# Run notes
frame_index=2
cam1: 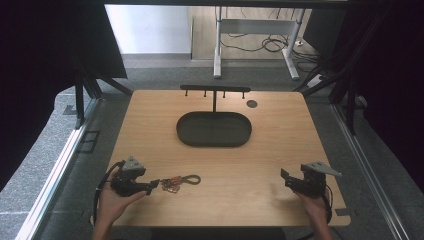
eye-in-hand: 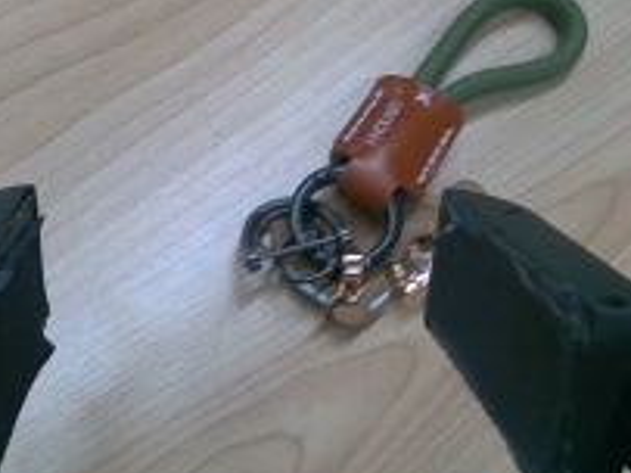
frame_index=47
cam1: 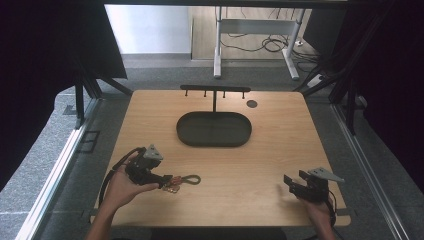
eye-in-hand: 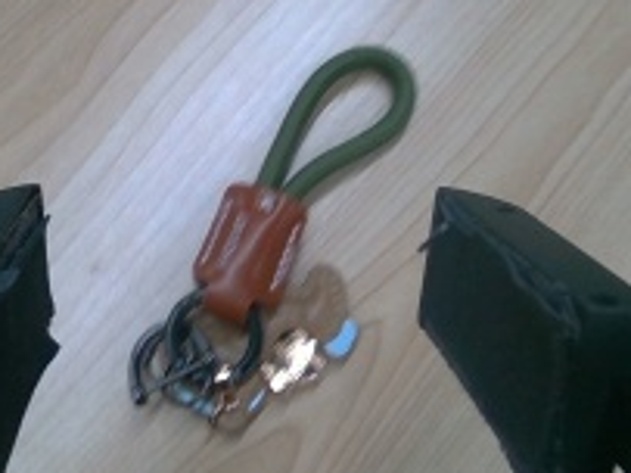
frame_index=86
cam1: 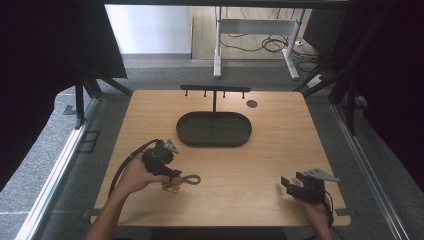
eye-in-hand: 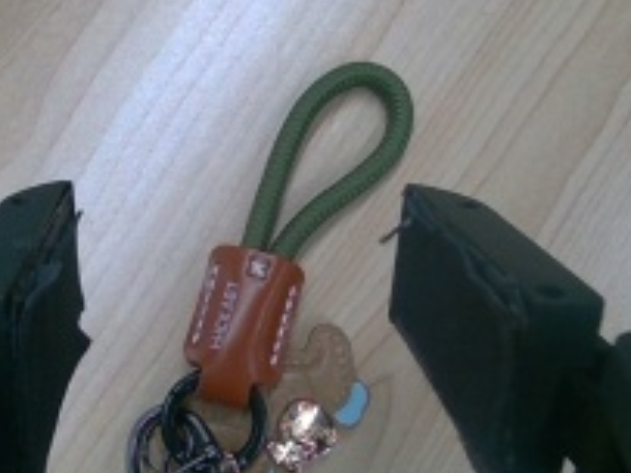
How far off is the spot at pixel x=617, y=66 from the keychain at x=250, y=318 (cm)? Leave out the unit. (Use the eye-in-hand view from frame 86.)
13.2
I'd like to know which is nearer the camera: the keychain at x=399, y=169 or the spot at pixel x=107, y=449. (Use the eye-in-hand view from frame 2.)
spot at pixel x=107, y=449
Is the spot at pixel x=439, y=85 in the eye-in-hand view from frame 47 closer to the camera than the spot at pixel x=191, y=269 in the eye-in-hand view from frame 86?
no
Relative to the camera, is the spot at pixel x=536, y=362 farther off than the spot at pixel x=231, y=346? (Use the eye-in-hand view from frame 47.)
no
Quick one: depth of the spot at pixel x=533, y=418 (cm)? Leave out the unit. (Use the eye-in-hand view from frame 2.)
8.9
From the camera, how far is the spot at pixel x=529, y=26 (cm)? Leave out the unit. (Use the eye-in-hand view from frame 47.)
24.2
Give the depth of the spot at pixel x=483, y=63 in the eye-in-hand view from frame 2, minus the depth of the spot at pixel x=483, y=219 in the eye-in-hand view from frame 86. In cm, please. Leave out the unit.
10.8
